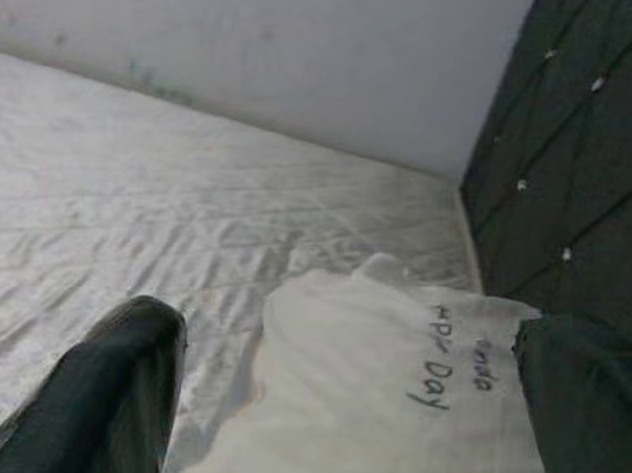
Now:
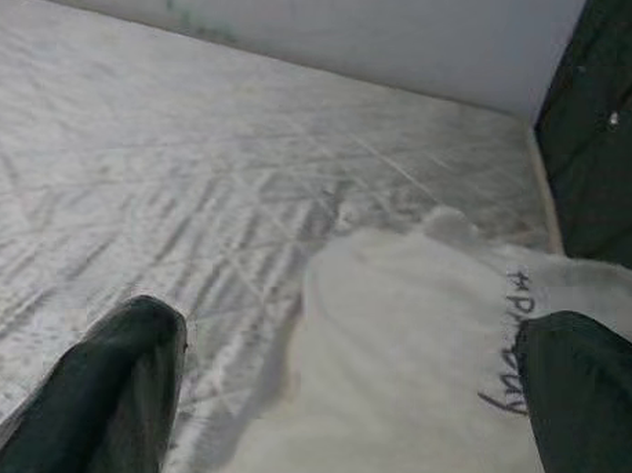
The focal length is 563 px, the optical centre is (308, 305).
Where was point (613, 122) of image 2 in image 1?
[520, 186]
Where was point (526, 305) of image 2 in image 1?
[445, 329]
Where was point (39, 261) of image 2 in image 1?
[19, 295]
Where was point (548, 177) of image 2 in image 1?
[471, 231]
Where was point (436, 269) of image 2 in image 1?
[375, 302]
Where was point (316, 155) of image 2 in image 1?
[269, 207]
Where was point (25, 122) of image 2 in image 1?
out of view
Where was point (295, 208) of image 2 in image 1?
[252, 254]
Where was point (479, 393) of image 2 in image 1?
[407, 393]
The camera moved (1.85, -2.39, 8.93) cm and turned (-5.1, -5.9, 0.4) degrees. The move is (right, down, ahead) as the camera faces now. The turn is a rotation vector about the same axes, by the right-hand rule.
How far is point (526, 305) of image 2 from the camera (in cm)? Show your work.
Same point in image 1: (445, 329)
Lens distortion: small
Corrected for the turn = (445, 329) rotated by (5.1, 5.9, -0.4) degrees = (508, 278)
Parallax in y = 278 − 305 = -27 px
Pixels from centre = 278 − 305 = -27 px
Depth = (focal length × move down − pixels from centre × move ahead) / parallax = (563 × (-2.39) − (-27) × 8.93) / (-27) = (-1345.57 − (-241.11)) / (-27) = -1104.46 / (-27) = 40.9 cm
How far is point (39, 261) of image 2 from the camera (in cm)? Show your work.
Same point in image 1: (19, 295)
Lens distortion: small
Corrected for the turn = (19, 295) rotated by (5.1, 5.9, -0.4) degrees = (87, 248)
Parallax in x = 87 − 39 = 48 px
Pixels from centre = 87 − 308 = -221 px
Depth = (focal length × move right − pixels from centre × move ahead) / parallax = (563 × 1.85 − (-221) × 8.93) / 48 = (1041.55 − (-1973.53)) / 48 = 3015.08 / 48 = 62.8 cm
